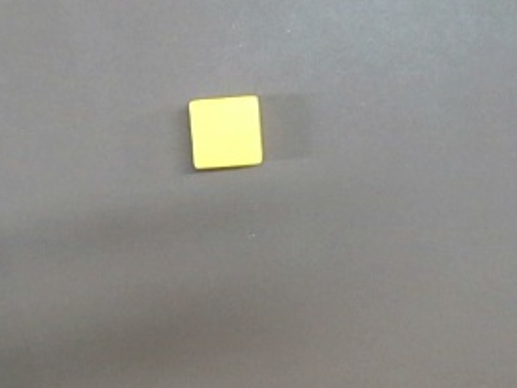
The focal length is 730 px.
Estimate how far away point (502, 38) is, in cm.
55.6
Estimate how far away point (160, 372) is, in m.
0.619
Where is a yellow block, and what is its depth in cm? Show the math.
Pixel: (227, 124)
Opposite edges: (223, 99), (228, 168)
Span in pixels = √((228 - 223)² + (168 - 99)²) = 69 px
Real span ≈ 5.2 cm
Distance from the camera = focal length · real span / span in pixels = 730 · 5.2 / 69 = 55.0 cm
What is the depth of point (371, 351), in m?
0.606
